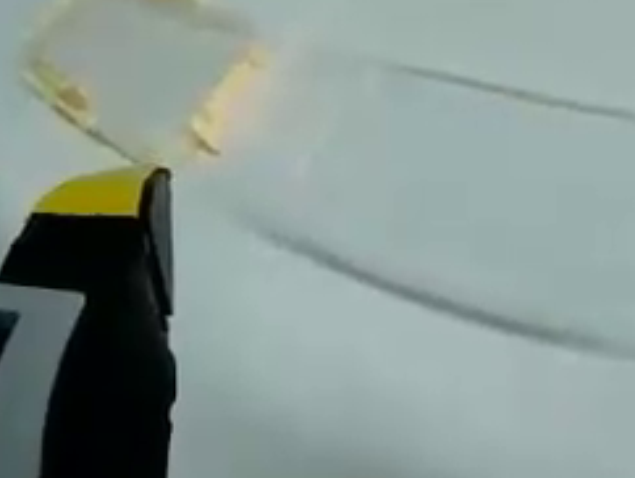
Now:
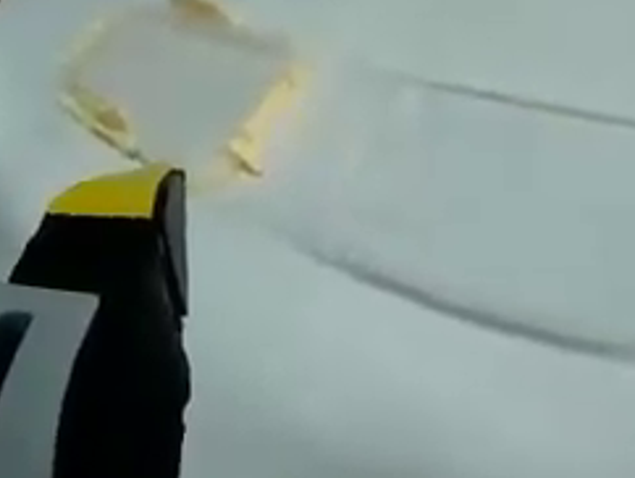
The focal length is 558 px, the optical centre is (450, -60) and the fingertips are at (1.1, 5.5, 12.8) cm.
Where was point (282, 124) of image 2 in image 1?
[243, 104]
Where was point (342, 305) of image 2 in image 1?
[305, 291]
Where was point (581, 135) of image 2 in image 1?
[550, 122]
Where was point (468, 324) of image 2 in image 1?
[436, 312]
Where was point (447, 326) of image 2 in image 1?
[414, 314]
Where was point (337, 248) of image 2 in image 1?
[298, 231]
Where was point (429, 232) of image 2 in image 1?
[393, 217]
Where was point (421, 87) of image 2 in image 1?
[387, 70]
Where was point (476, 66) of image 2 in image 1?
[444, 51]
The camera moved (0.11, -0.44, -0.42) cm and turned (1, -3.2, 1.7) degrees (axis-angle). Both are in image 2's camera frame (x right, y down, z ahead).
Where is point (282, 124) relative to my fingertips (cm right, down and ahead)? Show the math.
Match in image 1: (243, 104)
Lens distortion: too large to triangulate
Depth by eye ≈ 26.8 cm
Right of the camera ≈ -8.6 cm
Down from the camera ≈ 9.5 cm
From the fingertips = (right, down, depth) - fingertips = (-8.6, 9.5, 26.8) - (1.1, 5.5, 12.8) = (-9.7, 4.0, 14.0) cm
Would the fingertips close on that exact spot? no
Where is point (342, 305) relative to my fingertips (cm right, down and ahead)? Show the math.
Match in image 1: (305, 291)
Lens distortion: too large to triangulate
Depth by eye ≈ 18.1 cm
Right of the camera ≈ -4.2 cm
Down from the camera ≈ 14.3 cm
From the fingertips = (right, down, depth) - fingertips = (-4.2, 14.3, 18.1) - (1.1, 5.5, 12.8) = (-5.3, 8.8, 5.3) cm
Would the fingertips close on that exact spot? no
